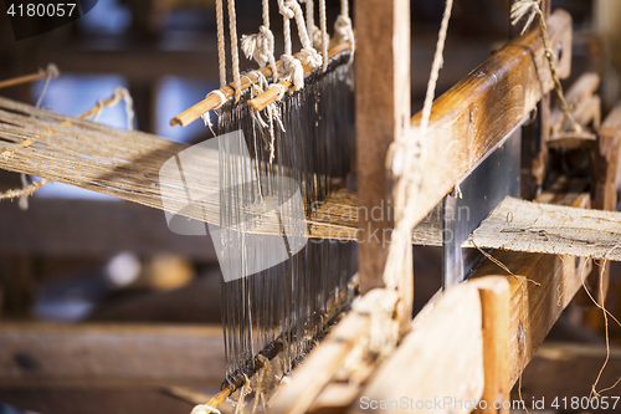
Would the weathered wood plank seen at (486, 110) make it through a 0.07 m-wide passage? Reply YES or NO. NO
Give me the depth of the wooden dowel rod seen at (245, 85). 1.82 m
